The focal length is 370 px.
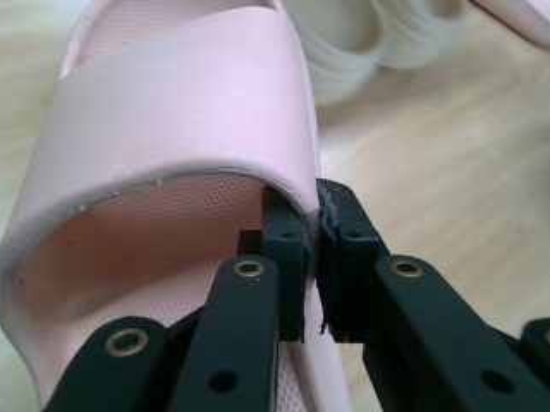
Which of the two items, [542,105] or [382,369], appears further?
[542,105]

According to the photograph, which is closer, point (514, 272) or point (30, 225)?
point (30, 225)

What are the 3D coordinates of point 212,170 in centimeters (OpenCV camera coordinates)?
(-1.5, -0.8, 8.6)

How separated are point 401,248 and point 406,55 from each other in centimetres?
14.8

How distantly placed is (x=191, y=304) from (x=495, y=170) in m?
0.309

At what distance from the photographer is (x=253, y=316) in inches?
2.40

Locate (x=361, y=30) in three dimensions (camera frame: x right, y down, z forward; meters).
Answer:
(0.057, -0.116, 0.246)

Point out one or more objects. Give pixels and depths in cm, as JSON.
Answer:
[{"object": "pink slipper", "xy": [186, 136], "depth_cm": 8.9}]

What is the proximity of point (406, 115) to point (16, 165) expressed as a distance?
0.934 ft

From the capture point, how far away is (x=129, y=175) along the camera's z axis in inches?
3.32

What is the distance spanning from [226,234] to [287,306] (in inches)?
2.93

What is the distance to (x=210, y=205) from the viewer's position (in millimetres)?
153

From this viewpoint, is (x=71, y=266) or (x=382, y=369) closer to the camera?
(x=382, y=369)

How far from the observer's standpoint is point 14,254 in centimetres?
8.7

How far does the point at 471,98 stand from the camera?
36.1 cm

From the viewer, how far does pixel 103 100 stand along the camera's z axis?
0.339ft

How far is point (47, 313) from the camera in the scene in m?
0.113

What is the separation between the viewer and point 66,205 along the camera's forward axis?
84 mm
